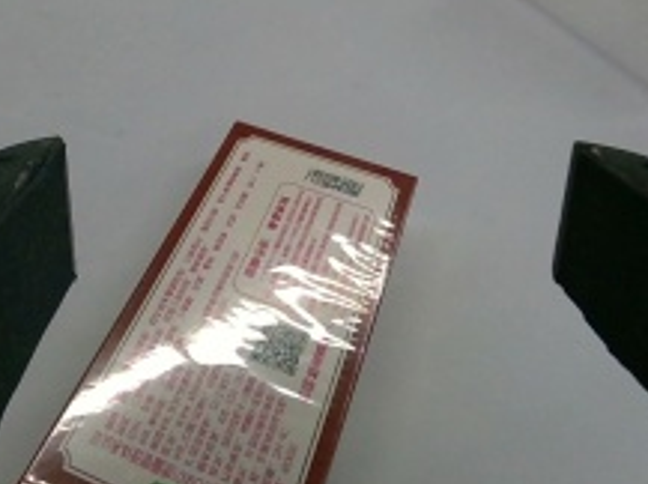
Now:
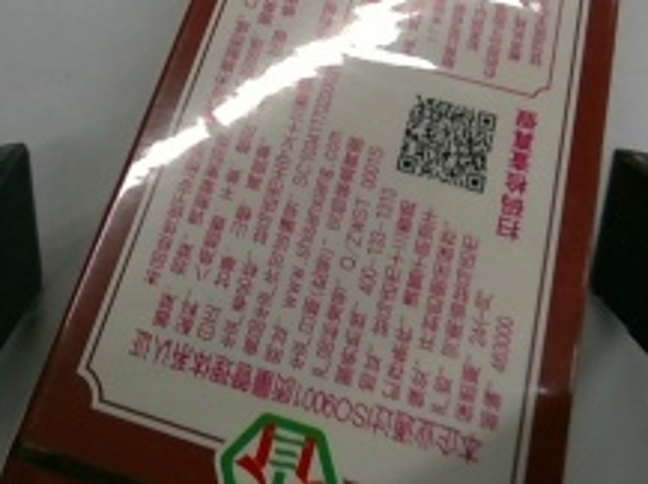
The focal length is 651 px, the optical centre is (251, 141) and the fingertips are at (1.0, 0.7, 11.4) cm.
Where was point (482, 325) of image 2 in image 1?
[280, 447]
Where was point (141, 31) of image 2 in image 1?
[126, 266]
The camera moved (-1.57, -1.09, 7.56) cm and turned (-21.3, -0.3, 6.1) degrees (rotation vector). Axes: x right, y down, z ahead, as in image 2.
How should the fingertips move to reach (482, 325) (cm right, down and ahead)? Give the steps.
In image 1: (280, 447)
Lens distortion: small
Without the rotation = (280, 447) rotated by (21.3, 0.3, -6.1) degrees = (298, 181)
Disparity in x = 298 - 482 = -184 px
Pixels from centre = 298 - 251 = 47 px
Depth = (focal length * move right - pixels from centre * move ahead) / disparity = (651 * (-1.57) - 47 * 7.56) / (-184) = (-1022.07 - 355.32) / (-184) = -1377.39 / (-184) = 7.5 cm
Right of the camera = (x - centre x) * depth / focal length = (482 - 251) * 7.5 / 651 = 2.7 cm
Down from the camera = (y - centre y) * depth / focal length = (325 - 141) * 7.5 / 651 = 2.1 cm
From the fingertips = (right, down, depth) - fingertips = (2.7, 2.1, 7.5) - (1.0, 0.7, 11.4) = (1.7, 1.4, -3.9) cm
Between the fingers? maybe
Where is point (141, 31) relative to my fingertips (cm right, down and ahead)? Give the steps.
In image 1: (126, 266)
Lens distortion: small
Without the rotation = (126, 266) rotated by (21.3, 0.3, -6.1) degrees = (131, 34)
Disparity in x = 131 - 141 = -10 px
Pixels from centre = 131 - 251 = -120 px
Depth = (focal length * move right - pixels from centre * move ahead) / disparity = (651 * (-1.57) - (-120) * 7.56) / (-10) = (-1022.07 - (-907.2)) / (-10) = -114.87 / (-10) = 11.5 cm
Right of the camera = (x - centre x) * depth / focal length = (141 - 251) * 11.5 / 651 = -1.9 cm
Down from the camera = (y - centre y) * depth / focal length = (31 - 141) * 11.5 / 651 = -1.9 cm
From the fingertips = (right, down, depth) - fingertips = (-1.9, -1.9, 11.5) - (1.0, 0.7, 11.4) = (-2.9, -2.6, 0.1) cm
Between the fingers? no
